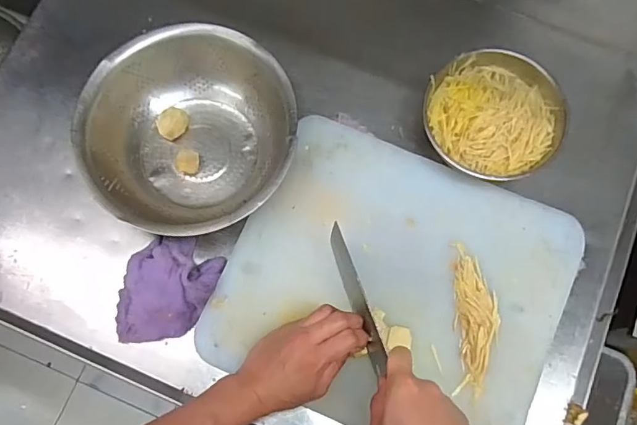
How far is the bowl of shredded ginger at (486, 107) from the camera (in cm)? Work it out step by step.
Endpoints: (422, 116), (566, 116)
Real size ≈ 18.2 cm
Size in the image = 566 - 422 = 144 px
Focal length ≈ 460 px
Distance = focal length * real size / size in the image = 460 * 18.2 / 144 = 58.1 cm
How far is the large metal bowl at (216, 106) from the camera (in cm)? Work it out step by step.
Endpoints: (71, 127), (297, 127)
Real size ≈ 28.2 cm
Size in the image = 297 - 71 = 226 px
Distance = focal length * real size / size in the image = 460 * 28.2 / 226 = 57.4 cm
